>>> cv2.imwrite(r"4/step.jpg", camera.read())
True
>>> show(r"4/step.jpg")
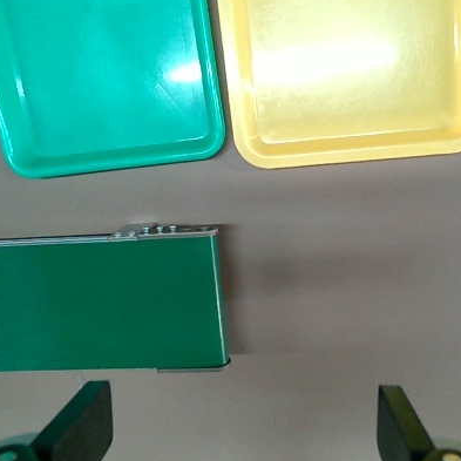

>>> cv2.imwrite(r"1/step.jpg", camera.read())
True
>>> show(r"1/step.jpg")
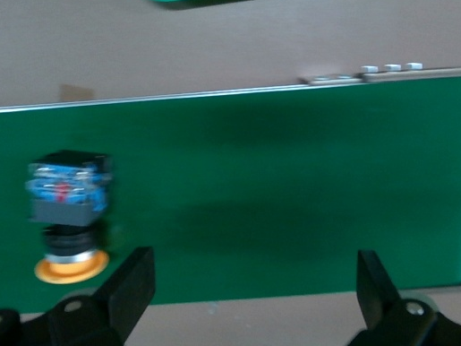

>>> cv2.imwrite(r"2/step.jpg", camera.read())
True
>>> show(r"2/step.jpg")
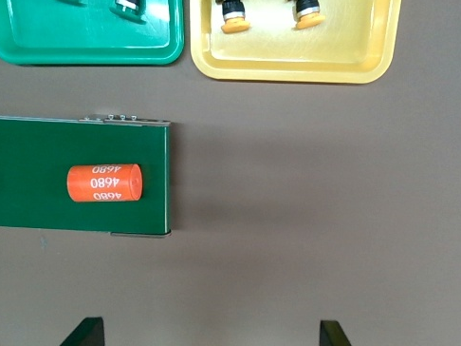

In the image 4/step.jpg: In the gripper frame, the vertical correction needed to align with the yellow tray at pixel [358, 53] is 20.9 centimetres up.
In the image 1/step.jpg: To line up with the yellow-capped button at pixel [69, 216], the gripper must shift left.
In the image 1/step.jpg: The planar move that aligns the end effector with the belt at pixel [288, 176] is 1.6 centimetres to the right and 2.3 centimetres up.
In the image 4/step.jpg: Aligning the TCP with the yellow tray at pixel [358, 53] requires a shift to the right.
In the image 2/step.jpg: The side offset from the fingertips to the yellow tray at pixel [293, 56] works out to 8.8 centimetres to the right.
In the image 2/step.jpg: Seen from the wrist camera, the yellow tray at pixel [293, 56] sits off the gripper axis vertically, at 21.0 centimetres up.
